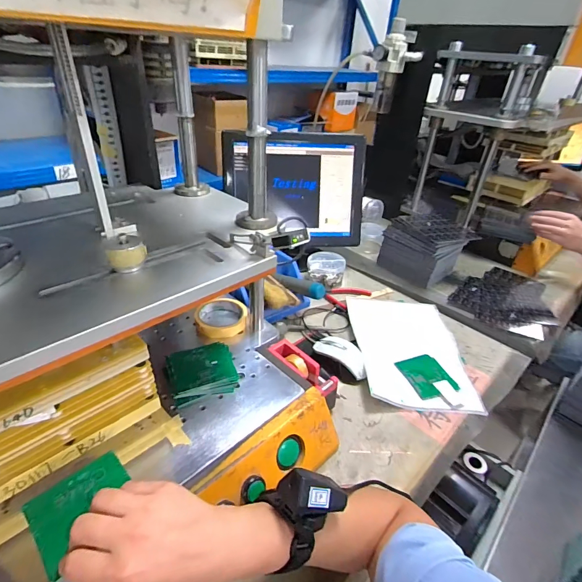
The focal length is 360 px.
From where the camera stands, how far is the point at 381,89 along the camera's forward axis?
107.3cm

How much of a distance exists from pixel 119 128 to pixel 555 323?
3.261 ft

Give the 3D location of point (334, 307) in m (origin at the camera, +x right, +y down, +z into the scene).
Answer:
(0.100, 0.039, 0.828)

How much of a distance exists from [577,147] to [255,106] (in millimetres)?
1905

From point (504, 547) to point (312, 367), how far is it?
15.20 inches

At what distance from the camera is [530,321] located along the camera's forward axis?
821 mm

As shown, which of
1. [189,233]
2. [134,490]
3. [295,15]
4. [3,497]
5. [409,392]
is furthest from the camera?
[295,15]

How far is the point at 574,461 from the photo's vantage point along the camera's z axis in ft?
2.155

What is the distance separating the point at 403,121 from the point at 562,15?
458mm

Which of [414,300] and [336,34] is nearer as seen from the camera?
[414,300]

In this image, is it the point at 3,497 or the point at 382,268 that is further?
the point at 382,268

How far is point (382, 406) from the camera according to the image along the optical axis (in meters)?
0.604

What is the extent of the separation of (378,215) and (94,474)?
1.080 metres

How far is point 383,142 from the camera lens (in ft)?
4.108

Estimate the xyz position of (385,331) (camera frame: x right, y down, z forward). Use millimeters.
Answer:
(190, 82, 725)

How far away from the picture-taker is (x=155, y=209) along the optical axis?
0.559 m

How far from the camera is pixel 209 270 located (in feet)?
1.355

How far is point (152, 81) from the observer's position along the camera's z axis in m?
0.621

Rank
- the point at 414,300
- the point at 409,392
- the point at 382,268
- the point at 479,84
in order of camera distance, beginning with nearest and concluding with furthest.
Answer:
1. the point at 409,392
2. the point at 414,300
3. the point at 382,268
4. the point at 479,84

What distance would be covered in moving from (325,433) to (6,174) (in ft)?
4.628

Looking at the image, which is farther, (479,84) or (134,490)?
(479,84)

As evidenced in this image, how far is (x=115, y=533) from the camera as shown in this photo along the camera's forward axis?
0.274 m

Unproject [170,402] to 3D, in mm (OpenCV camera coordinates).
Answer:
(-164, 152, 489)
